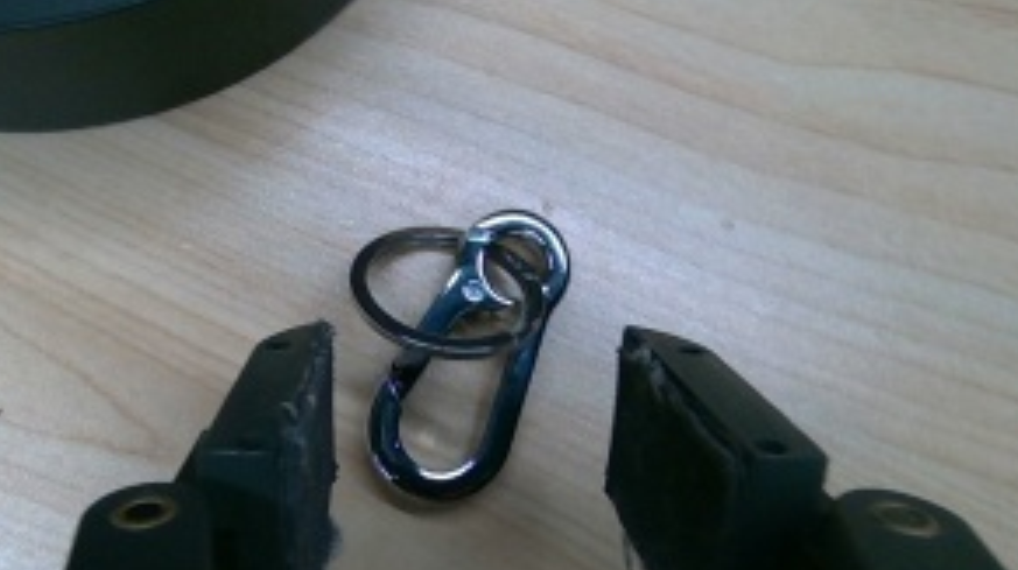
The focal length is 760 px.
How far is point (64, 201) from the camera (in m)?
0.122
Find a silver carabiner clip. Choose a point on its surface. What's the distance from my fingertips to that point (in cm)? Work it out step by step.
Where the fingertips would meet: pixel (471, 404), depth ≈ 11.2 cm
Silver carabiner clip: pixel (481, 246), depth ≈ 12.5 cm
Ahead = object depth − fingertip depth = 12.5 − 11.2 = 1.3 cm
Right of the fingertips ≈ 0.3 cm
Down from the fingertips ≈ -2.5 cm
Distance = √(ahead² + right² + down²) = √(1.3² + 0.3² + (-2.5)²) = 2.8 cm
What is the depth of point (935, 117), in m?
0.140
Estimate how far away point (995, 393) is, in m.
0.134
